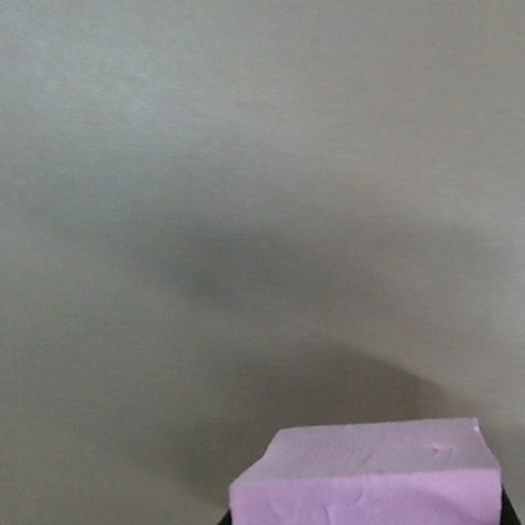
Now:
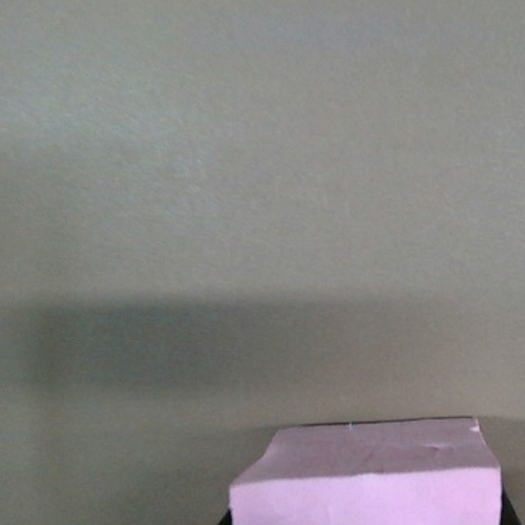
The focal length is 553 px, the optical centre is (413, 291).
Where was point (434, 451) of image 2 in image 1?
moved
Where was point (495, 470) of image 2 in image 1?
moved
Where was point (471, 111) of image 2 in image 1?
out of view
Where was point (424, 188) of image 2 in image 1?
out of view
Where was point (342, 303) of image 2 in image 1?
out of view
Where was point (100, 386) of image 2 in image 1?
out of view
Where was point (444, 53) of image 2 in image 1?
out of view
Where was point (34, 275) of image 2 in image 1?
out of view
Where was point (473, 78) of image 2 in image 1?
out of view
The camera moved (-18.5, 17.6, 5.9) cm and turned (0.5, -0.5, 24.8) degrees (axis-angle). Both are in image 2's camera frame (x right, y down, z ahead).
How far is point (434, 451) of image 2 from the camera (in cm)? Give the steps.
In image 1: it moved, so can't triangulate
Depth ~ 13.0 cm
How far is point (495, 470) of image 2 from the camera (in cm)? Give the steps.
In image 1: it moved, so can't triangulate
Depth ~ 11.7 cm
